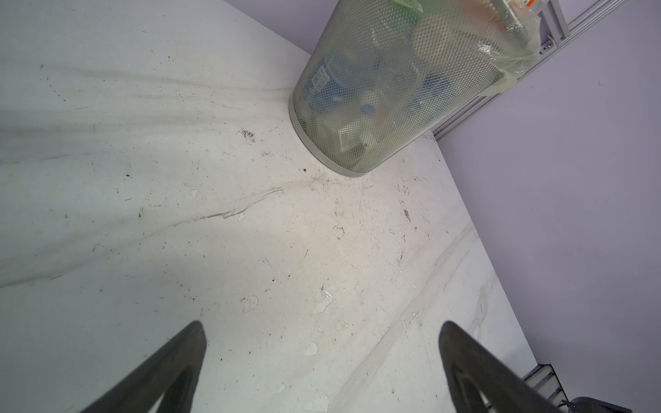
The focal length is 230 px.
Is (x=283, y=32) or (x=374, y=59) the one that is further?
(x=283, y=32)

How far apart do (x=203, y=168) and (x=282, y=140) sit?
0.138 metres

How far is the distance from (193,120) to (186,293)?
20.2 centimetres

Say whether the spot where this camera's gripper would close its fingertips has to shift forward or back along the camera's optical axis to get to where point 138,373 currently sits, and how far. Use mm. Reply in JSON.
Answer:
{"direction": "back", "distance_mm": 27}

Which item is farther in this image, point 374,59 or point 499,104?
point 499,104

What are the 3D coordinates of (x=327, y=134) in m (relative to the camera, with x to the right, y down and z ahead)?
(0.004, -0.105, 0.377)

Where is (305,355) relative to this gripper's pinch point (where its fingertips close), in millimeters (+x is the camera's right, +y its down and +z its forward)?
(-20, 104, 159)

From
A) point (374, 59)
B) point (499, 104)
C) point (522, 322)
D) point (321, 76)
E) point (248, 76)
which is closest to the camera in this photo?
point (374, 59)

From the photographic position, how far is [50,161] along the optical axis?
20.1cm

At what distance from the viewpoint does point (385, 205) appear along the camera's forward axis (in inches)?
18.56

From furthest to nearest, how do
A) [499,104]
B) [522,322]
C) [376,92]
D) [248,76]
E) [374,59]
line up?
[499,104]
[522,322]
[248,76]
[376,92]
[374,59]

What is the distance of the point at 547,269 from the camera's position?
0.615 metres

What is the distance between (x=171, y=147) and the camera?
26.8 cm

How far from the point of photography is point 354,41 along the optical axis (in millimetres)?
293

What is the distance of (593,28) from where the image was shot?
60.7 centimetres

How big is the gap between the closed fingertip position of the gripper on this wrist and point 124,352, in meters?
0.181

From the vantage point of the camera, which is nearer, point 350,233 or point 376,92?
point 376,92

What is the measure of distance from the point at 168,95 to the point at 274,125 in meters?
0.145

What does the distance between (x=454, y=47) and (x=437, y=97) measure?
2.33 inches

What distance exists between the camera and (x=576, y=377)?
55.1cm

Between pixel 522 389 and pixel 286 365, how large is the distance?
0.739ft

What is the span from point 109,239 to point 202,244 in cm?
7.3

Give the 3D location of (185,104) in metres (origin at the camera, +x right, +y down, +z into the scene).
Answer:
(-0.182, -0.120, 0.303)

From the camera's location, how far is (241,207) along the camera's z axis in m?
0.287

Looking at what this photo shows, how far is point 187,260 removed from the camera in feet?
0.748

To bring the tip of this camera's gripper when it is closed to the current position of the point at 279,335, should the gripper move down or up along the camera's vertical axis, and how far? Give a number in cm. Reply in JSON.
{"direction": "down", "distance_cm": 8.0}

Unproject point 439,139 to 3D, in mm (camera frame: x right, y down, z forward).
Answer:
(454, -234, 918)
